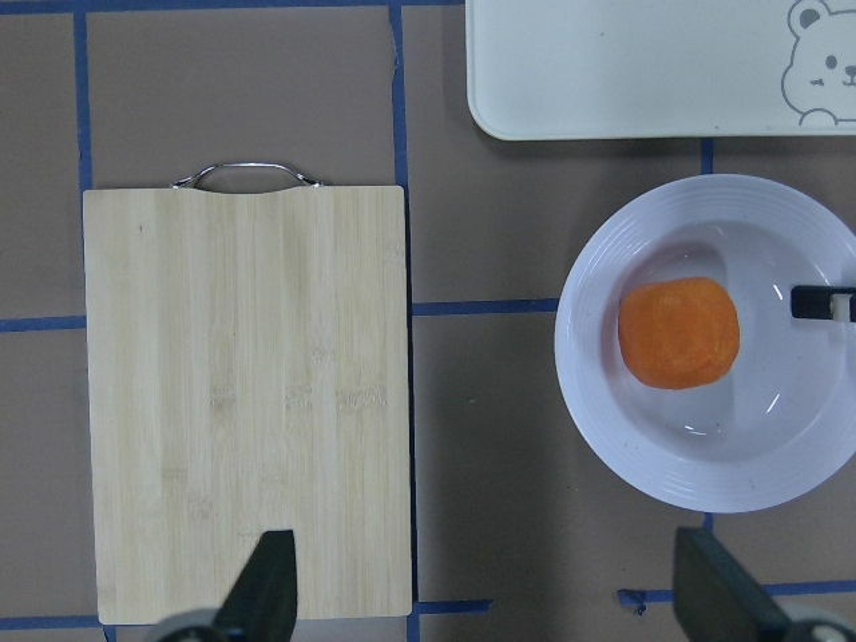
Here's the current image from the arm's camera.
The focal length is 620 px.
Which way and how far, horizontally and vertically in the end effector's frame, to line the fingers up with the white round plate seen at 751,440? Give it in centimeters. 24.2cm right, then 7.1cm down
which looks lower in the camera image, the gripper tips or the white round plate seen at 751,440 the gripper tips
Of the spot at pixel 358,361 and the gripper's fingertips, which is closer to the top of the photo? the spot at pixel 358,361
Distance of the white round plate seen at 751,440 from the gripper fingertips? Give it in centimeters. about 41.2cm
